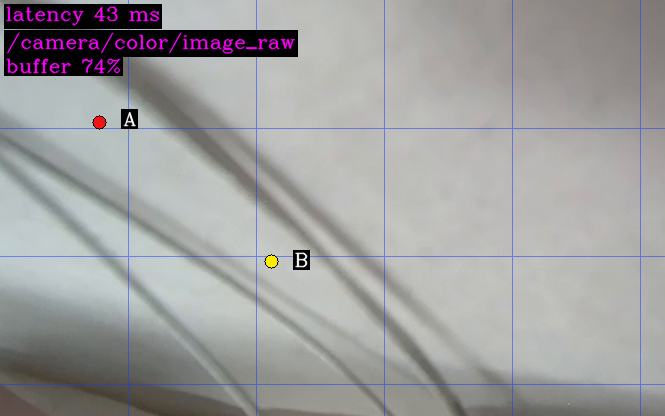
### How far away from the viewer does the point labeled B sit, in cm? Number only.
8.2

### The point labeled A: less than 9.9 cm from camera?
Yes

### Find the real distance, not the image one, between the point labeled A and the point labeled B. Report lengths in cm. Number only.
2.9

